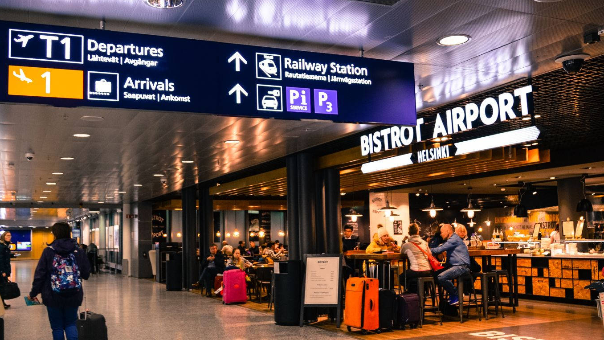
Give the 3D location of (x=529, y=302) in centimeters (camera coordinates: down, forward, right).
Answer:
(256, 1173, 439)

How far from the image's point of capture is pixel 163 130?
8.54 meters

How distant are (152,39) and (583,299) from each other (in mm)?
9471

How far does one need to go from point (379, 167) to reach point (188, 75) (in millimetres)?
4752

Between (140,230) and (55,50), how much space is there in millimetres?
18536

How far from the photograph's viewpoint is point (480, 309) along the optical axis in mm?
10710

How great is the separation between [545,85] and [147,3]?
4.61 m

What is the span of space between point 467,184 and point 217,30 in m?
13.5

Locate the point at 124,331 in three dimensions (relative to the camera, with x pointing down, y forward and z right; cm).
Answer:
(230, 849, -253)

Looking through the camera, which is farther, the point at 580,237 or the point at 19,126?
the point at 580,237

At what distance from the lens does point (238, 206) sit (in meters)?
24.7

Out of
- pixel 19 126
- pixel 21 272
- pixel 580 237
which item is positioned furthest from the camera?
pixel 21 272

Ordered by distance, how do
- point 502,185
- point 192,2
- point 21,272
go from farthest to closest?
1. point 21,272
2. point 502,185
3. point 192,2

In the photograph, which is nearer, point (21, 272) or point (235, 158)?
point (235, 158)

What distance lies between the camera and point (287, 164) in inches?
428

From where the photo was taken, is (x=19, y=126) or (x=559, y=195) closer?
(x=19, y=126)

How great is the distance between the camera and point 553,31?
500 centimetres

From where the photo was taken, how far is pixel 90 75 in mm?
4209

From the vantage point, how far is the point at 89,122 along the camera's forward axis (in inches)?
310

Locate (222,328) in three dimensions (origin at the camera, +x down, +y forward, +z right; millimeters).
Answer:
(2321, 8769, -1158)

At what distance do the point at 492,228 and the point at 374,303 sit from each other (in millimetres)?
17228

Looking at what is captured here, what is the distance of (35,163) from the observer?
1162 centimetres

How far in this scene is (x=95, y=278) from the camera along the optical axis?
2183cm
